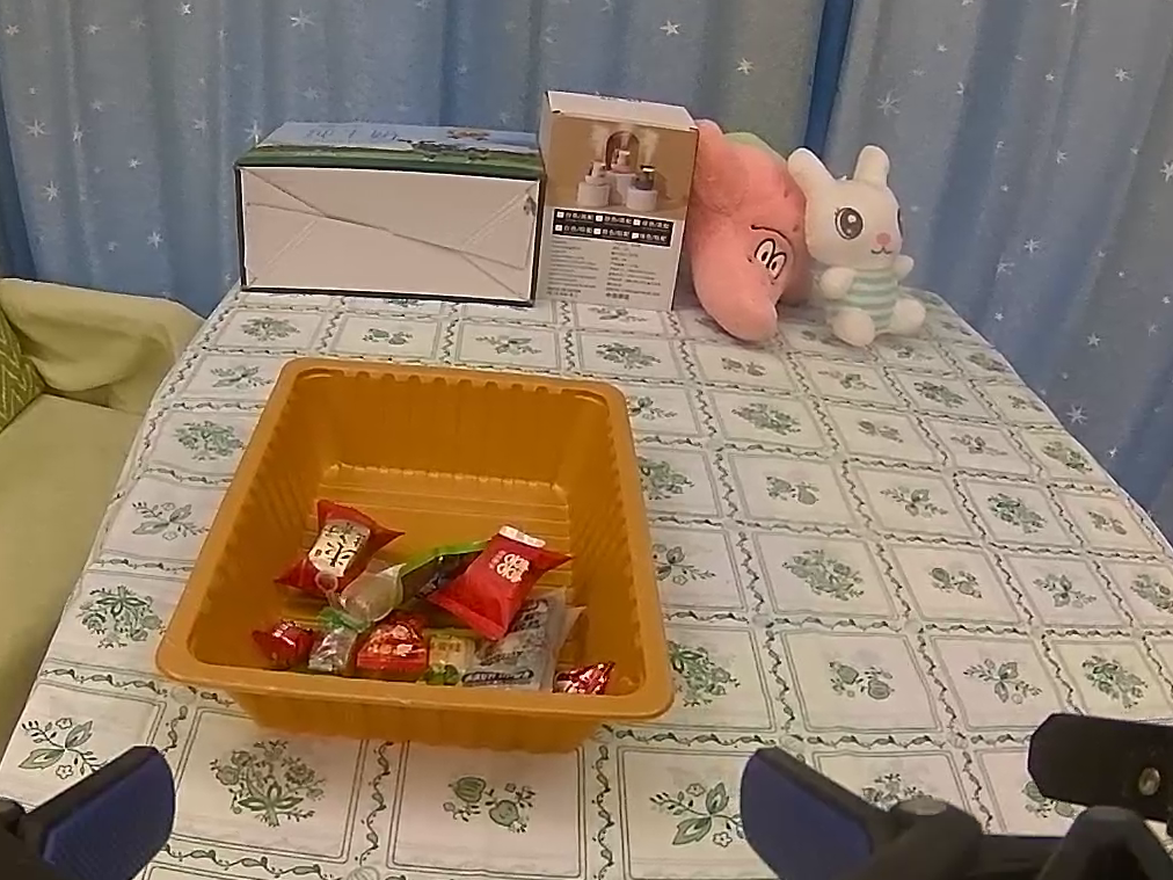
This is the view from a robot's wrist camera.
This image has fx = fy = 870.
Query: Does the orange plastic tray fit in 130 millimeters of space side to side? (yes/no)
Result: no
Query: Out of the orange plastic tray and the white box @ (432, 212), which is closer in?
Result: The orange plastic tray.
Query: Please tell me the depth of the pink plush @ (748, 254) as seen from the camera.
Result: Somewhere near 749 millimeters.
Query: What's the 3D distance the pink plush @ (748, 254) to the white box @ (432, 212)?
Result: Just about 295 millimeters.
